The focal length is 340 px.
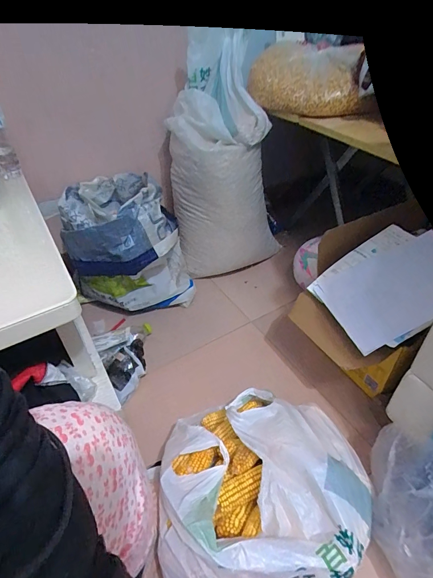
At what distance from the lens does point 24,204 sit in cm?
87.1

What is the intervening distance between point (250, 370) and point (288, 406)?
0.891 ft

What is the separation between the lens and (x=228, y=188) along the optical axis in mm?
982

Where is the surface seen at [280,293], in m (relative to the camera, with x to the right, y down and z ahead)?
(0.219, 0.015, 1.183)

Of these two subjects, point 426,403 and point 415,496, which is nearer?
point 415,496

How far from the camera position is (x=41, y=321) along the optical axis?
504 millimetres

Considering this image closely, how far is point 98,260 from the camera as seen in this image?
94.1 cm

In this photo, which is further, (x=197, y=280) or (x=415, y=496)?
(x=197, y=280)

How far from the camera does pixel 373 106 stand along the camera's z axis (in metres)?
0.90

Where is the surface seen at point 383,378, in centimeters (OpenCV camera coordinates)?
(39.4, 21.0, 80.7)

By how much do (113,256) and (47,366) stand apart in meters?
0.34

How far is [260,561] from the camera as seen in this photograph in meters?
0.48

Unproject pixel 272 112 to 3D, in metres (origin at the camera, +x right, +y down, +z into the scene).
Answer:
(0.160, -0.509, 0.989)

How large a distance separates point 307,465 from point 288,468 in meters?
0.03

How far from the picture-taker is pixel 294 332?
1025mm

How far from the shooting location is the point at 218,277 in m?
1.24

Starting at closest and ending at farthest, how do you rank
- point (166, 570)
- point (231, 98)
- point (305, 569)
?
point (305, 569), point (166, 570), point (231, 98)

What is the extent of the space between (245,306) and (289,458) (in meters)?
0.60

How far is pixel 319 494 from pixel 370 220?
63.4 centimetres

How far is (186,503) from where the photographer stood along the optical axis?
55.7 centimetres

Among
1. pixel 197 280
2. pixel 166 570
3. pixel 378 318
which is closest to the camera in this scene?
pixel 166 570

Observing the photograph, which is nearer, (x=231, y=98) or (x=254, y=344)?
(x=231, y=98)

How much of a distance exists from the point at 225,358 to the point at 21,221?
63.3 cm
